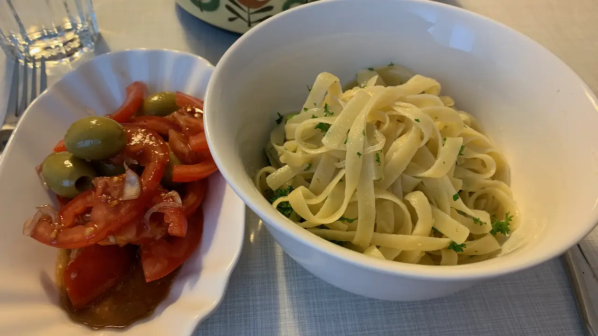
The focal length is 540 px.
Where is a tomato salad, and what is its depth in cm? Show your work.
Pixel: (125, 193)
Endpoints: (70, 304), (181, 93)
Size in the image = sqrt((181 - 70)**2 + (304 - 93)**2) = 238 px
True size ~ 11.1 cm
Depth = focal length * true size / size in the image = 540 * 11.1 / 238 = 25.2 cm
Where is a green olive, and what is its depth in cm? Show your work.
Pixel: (95, 138)
Endpoints: (64, 139), (126, 137)
Size in the image = sqrt((126 - 64)**2 + (139 - 137)**2) = 62 px
True size ~ 2.9 cm
Depth = focal length * true size / size in the image = 540 * 2.9 / 62 = 25.3 cm
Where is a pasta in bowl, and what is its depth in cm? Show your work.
Pixel: (390, 171)
Endpoints: (273, 130), (517, 216)
Size in the image = sqrt((517 - 273)**2 + (216 - 130)**2) = 259 px
True size ~ 11.2 cm
Depth = focal length * true size / size in the image = 540 * 11.2 / 259 = 23.4 cm
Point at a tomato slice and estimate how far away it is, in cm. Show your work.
Pixel: (171, 250)
Endpoints: (143, 272), (202, 224)
Size in the image = sqrt((202 - 143)**2 + (272 - 224)**2) = 76 px
True size ~ 3.4 cm
Depth = focal length * true size / size in the image = 540 * 3.4 / 76 = 24.2 cm
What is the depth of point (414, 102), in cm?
24.9
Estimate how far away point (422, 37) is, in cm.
26.2
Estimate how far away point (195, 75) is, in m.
0.31
